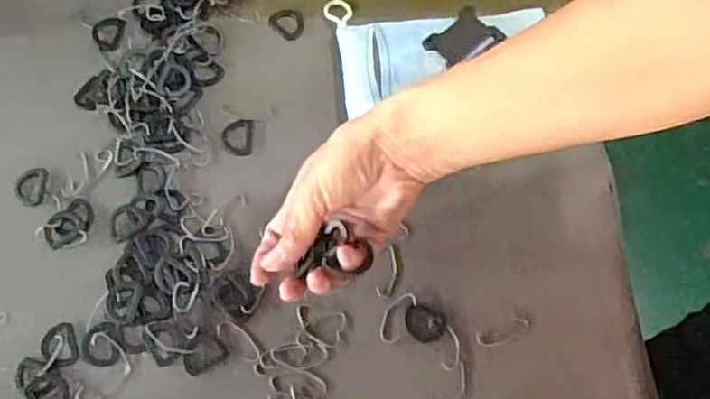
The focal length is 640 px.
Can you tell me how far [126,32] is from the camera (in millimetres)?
525

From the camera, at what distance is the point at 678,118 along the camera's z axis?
0.988 feet

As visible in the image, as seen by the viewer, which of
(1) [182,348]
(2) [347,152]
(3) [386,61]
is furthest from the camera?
(3) [386,61]

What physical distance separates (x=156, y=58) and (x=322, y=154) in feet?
0.70

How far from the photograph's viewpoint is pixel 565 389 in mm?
437

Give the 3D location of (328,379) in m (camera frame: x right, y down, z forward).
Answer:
(-0.018, 0.121, 0.428)

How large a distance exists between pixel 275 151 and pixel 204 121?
0.200ft

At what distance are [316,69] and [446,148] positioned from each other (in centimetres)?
20.5

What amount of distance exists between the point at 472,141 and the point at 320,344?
18.3 centimetres

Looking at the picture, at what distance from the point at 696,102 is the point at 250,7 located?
0.37m

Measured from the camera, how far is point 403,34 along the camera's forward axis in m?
0.49

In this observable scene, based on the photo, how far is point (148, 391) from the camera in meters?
0.43

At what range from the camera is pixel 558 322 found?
1.473ft

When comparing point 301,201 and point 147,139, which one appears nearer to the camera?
point 301,201

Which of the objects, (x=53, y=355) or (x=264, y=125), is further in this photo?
(x=264, y=125)

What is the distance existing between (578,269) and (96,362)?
34.4 cm

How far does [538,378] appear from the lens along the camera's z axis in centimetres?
43.8

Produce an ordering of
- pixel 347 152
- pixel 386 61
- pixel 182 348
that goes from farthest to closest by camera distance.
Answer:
pixel 386 61 → pixel 182 348 → pixel 347 152

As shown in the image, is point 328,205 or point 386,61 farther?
point 386,61

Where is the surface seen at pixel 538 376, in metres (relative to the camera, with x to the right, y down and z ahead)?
(0.127, 0.122, 0.438)

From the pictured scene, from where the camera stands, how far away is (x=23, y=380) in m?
0.43

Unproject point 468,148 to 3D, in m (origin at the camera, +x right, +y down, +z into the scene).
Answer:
(0.062, -0.028, 0.346)

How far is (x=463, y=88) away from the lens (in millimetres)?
337
